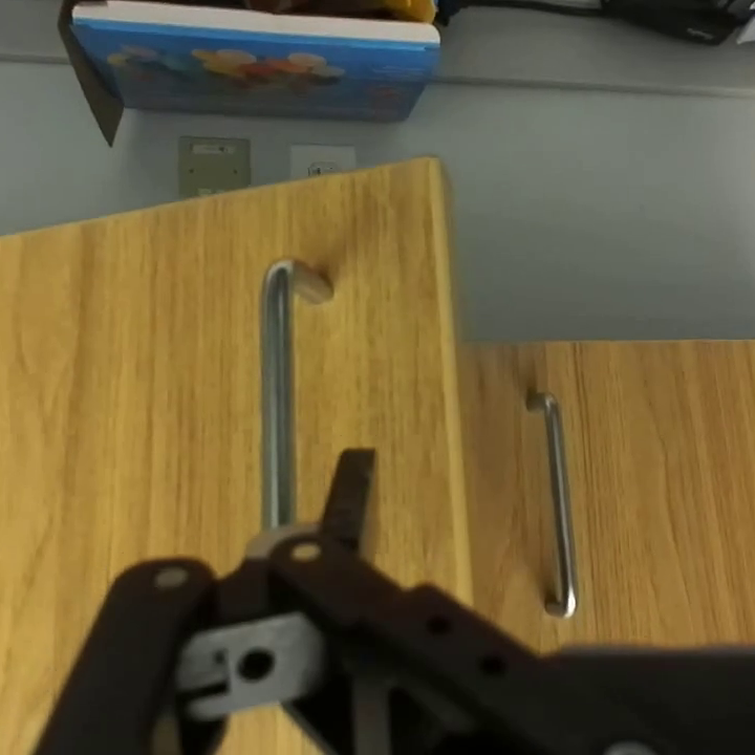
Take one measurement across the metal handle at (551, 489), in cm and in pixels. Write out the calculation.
Actual size ≈ 10.6 cm
Edge pixels: (542, 392), (564, 617)
Apparent size = √((564 - 542)² + (617 - 392)²) = 226 px
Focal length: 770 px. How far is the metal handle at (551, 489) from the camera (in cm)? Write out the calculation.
Distance from the camera = focal length × actual size / apparent size = 770 × 10.6 / 226 = 36.1 cm
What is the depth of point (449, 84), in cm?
88.6
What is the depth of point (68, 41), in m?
0.62
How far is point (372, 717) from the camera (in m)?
0.10
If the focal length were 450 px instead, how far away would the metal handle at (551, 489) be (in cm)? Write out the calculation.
Distance from the camera = focal length × actual size / apparent size = 450 × 10.6 / 226 = 21.1 cm
